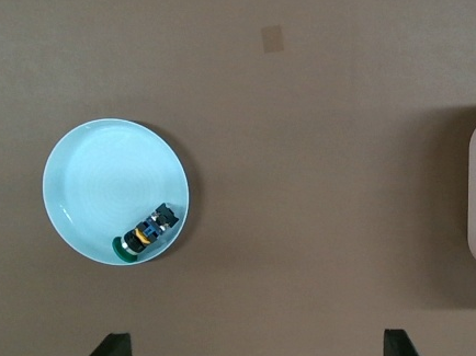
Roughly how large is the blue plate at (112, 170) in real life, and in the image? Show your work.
Real span: about 18.3 cm
Edge pixels: (115, 119), (115, 264)
Span in the image = 264 - 119 = 145 px
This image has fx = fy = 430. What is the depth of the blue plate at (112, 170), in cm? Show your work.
Distance from the camera = focal length * real span / span in the image = 430 * 18.3 / 145 = 54.3 cm
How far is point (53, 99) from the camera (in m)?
0.527
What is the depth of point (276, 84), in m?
0.505
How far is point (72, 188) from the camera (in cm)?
54.6
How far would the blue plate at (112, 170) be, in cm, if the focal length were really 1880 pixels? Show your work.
Distance from the camera = focal length * real span / span in the image = 1880 * 18.3 / 145 = 237.3 cm
